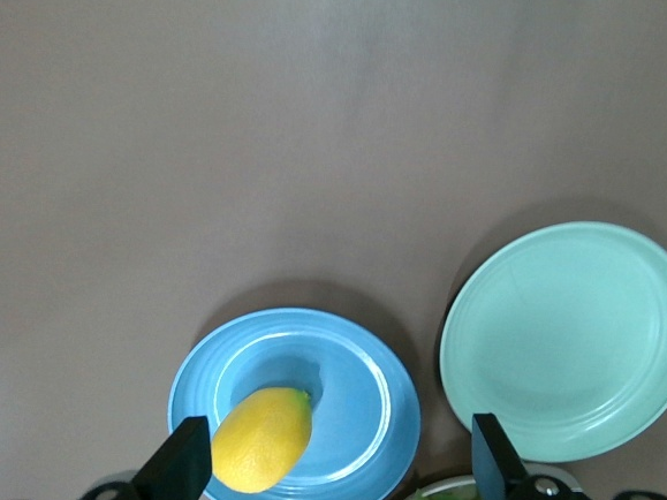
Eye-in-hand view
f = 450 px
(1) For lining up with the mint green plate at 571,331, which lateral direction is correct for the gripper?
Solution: right
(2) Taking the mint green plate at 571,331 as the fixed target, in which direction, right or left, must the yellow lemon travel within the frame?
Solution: right
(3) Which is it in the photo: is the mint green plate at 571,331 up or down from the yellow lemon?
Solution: up
